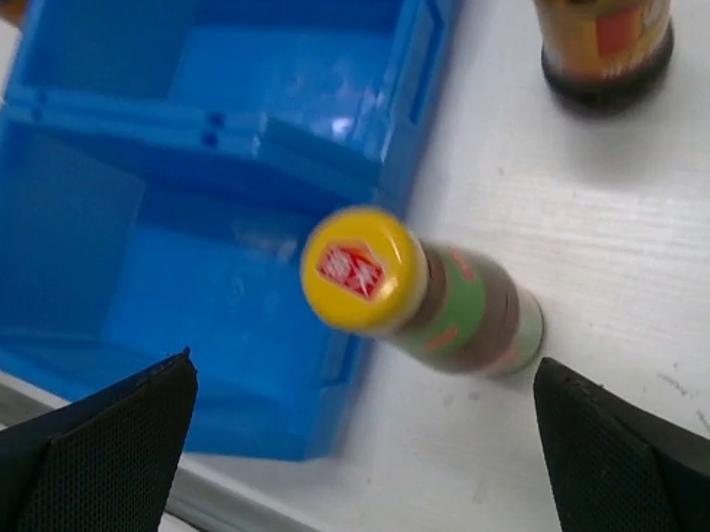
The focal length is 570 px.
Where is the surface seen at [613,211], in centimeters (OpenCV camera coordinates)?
(14.0, -3.0, 30.3)

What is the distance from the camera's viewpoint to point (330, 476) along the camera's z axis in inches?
13.54

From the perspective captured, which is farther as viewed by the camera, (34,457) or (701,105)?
(701,105)

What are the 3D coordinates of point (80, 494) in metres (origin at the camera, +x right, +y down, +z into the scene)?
(-0.046, 0.038, 0.095)

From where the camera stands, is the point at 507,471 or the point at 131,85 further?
the point at 131,85

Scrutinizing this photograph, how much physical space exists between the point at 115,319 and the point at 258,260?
13.4 centimetres

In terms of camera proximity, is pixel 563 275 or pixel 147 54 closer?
pixel 563 275

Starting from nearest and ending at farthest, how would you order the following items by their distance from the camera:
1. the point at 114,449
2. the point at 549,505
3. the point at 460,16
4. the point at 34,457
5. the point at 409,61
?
the point at 34,457 < the point at 114,449 < the point at 549,505 < the point at 409,61 < the point at 460,16

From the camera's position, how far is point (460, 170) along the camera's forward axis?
34.6cm

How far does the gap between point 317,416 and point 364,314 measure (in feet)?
0.550

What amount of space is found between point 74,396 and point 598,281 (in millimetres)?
280

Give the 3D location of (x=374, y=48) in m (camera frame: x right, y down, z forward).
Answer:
(0.013, -0.144, 0.386)

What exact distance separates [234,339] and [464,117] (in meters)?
0.209

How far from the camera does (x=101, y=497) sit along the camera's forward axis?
0.334ft

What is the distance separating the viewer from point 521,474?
296 mm

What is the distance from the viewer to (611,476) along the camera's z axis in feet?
0.305

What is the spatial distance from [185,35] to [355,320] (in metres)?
0.390

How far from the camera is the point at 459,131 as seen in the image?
352mm

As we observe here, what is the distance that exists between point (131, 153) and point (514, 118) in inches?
9.02

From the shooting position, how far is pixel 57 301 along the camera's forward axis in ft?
1.340

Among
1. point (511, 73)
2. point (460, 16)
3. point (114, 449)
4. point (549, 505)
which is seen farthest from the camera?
point (460, 16)

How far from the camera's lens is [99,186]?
0.420m

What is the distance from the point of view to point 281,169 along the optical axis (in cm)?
27.8
